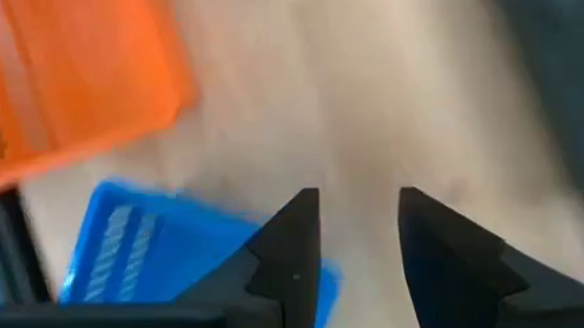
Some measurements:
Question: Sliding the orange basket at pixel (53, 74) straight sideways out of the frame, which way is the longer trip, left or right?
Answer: Right

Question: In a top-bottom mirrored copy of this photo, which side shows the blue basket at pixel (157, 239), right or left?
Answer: Left

